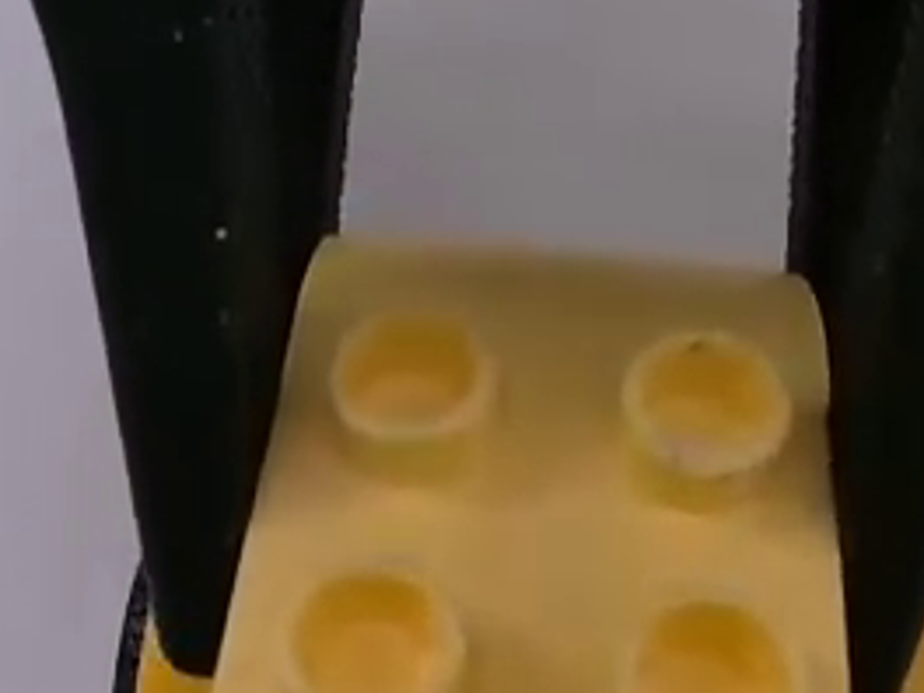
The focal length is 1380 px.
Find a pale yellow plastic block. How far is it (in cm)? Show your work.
Pixel: (530, 677)
Edges: (242, 568), (842, 617)
Size in the image = √((842 - 242)² + (617 - 568)²) = 602 px
Physical size ≈ 3.2 cm
Distance from the camera = focal length × physical size / size in the image = 1380 × 3.2 / 602 = 7.3 cm
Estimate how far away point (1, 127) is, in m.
0.162
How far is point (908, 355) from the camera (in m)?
0.069
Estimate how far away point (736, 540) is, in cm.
7.4
